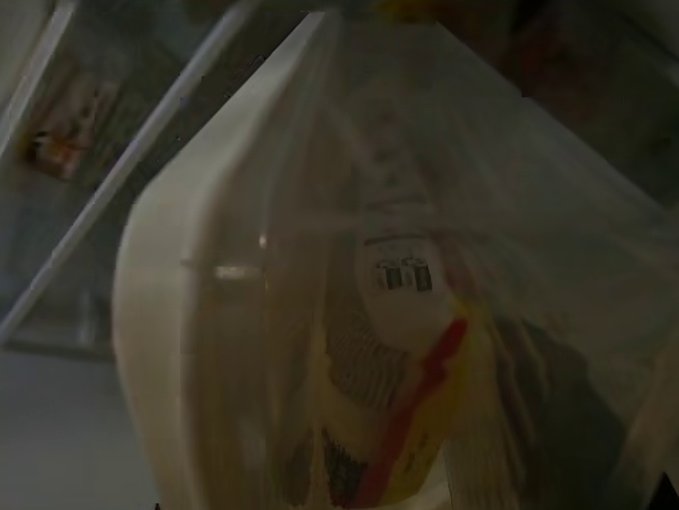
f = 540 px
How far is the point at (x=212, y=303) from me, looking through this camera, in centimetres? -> 7.8 centimetres.
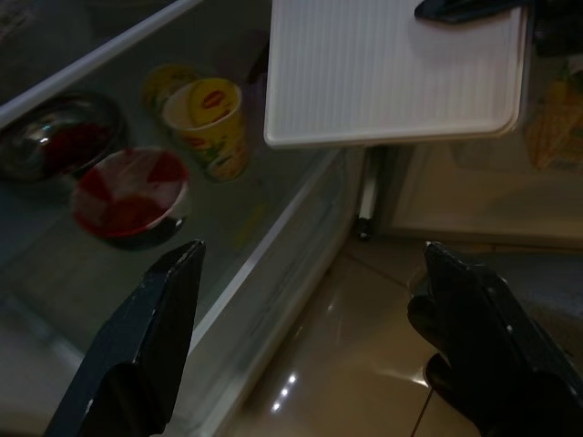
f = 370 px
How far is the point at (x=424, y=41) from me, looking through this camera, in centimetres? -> 26.5 centimetres.
